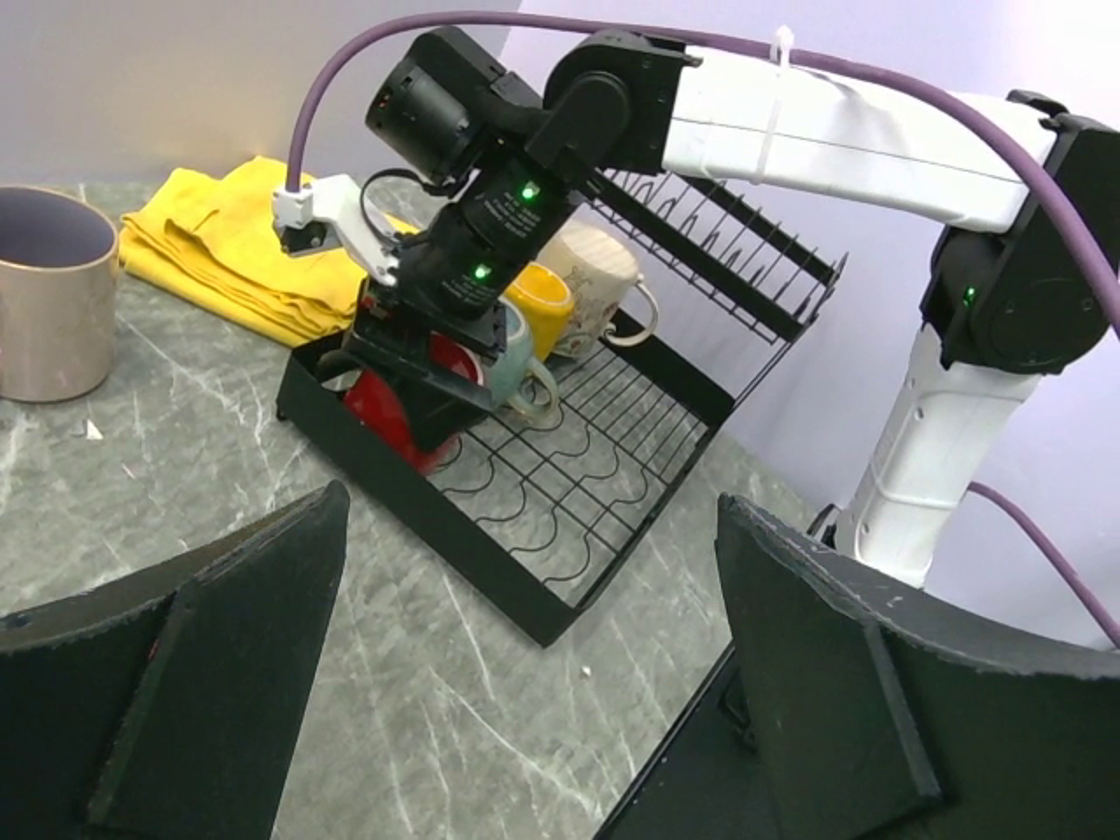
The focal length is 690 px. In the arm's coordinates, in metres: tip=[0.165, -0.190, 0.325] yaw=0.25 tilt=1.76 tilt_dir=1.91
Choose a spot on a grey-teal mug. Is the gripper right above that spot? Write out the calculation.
Grey-teal mug: pixel (520, 356)
Going straight down, the gripper lands: below the image
Gap right in the image ≈ 0.067 m
Gap up in the image ≈ 0.380 m
Image right, in the arm's axes = (cos(yaw), sin(yaw)) = (cos(0.25), sin(0.25)) = (0.969, 0.247)
Image up, in the arm's axes = (-sin(yaw), cos(yaw)) = (-0.247, 0.969)
Move = gap right × image right + gap up × image up = 0.067 × (0.969, 0.247) + 0.380 × (-0.247, 0.969) = (-0.029, 0.385) m
New position = tip + move = (0.165, -0.190) + (-0.029, 0.385) = (0.136, 0.195) m
Length of the move = √((-0.029)² + 0.385²) = 0.386 m
Lined up (within 0.02 m)? 0.386 ≥ 0.02, so no
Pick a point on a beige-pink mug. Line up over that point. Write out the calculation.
Beige-pink mug: pixel (44, 289)
Going straight down, the gripper lands: below the image
Gap right in the image ≈ -0.231 m
Gap up in the image ≈ 0.251 m
Image right, in the arm's axes = (cos(yaw), sin(yaw)) = (cos(0.25), sin(0.25)) = (0.969, 0.247)
Image up, in the arm's axes = (-sin(yaw), cos(yaw)) = (-0.247, 0.969)
Move = gap right × image right + gap up × image up = -0.231 × (0.969, 0.247) + 0.251 × (-0.247, 0.969) = (-0.286, 0.186) m
New position = tip + move = (0.165, -0.190) + (-0.286, 0.186) = (-0.121, -0.004) m
Length of the move = √((-0.286)² + 0.186²) = 0.341 m
Lined up to begin with (within 0.02 m)? 0.341 ≥ 0.02, so no
